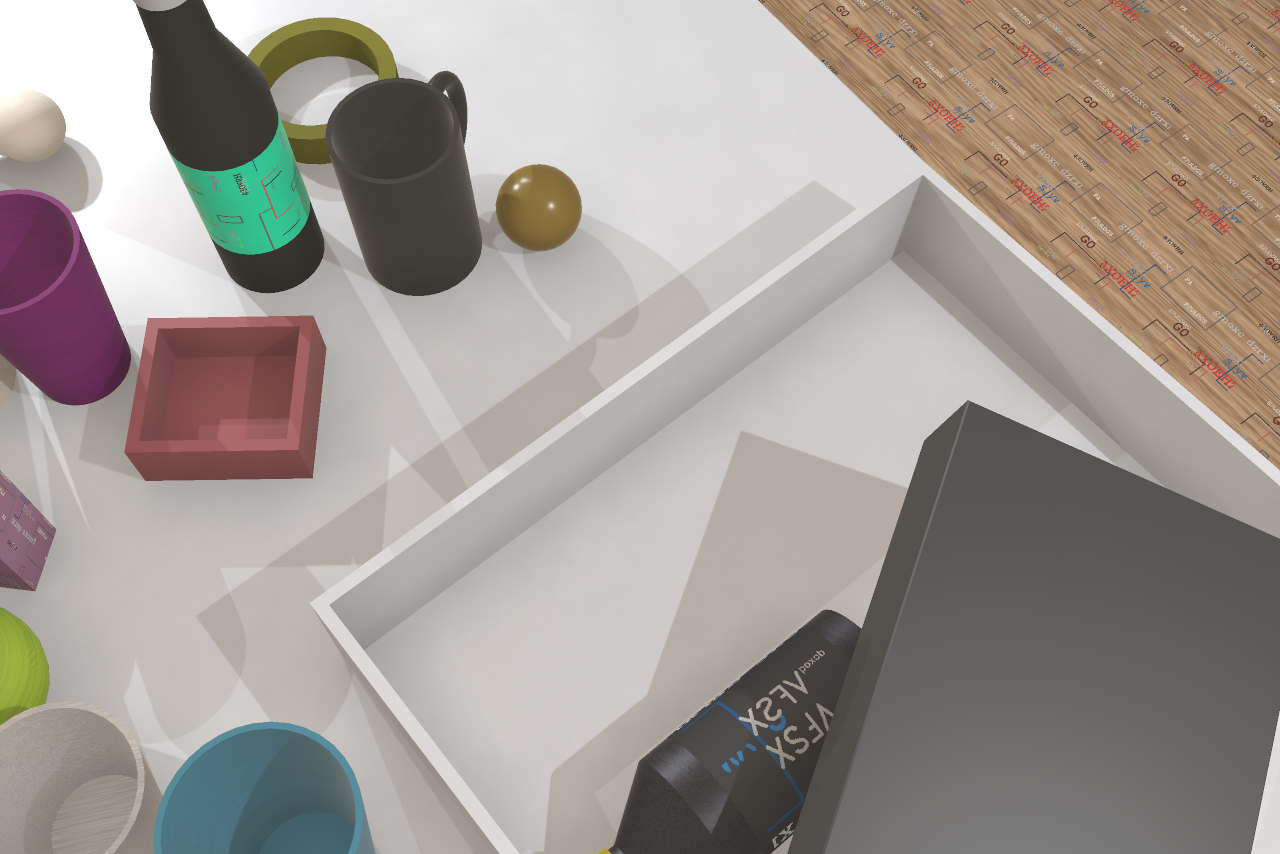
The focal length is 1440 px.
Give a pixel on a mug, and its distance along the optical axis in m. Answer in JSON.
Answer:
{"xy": [418, 210], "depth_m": 0.769}

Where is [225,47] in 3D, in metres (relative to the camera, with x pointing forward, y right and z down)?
(0.704, -0.203, -0.185)

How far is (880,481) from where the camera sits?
777 millimetres

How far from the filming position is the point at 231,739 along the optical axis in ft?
2.020

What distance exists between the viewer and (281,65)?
913 mm

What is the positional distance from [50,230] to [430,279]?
0.666 ft

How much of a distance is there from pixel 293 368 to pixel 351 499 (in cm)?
9.0

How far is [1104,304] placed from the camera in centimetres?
181.5

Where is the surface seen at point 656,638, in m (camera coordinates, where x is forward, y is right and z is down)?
(0.738, 0.008, 0.108)

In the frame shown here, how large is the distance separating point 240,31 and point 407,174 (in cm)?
18.7

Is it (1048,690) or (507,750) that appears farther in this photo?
(507,750)

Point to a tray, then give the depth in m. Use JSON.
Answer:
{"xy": [227, 398], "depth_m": 0.807}

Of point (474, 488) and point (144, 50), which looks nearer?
point (474, 488)

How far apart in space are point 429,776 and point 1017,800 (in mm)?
286

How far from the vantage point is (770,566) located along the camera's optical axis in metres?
0.755

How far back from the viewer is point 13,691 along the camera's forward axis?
0.677 meters

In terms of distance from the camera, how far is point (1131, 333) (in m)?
1.795

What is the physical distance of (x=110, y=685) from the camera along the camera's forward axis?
0.734 m

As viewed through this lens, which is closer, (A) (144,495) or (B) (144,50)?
(A) (144,495)
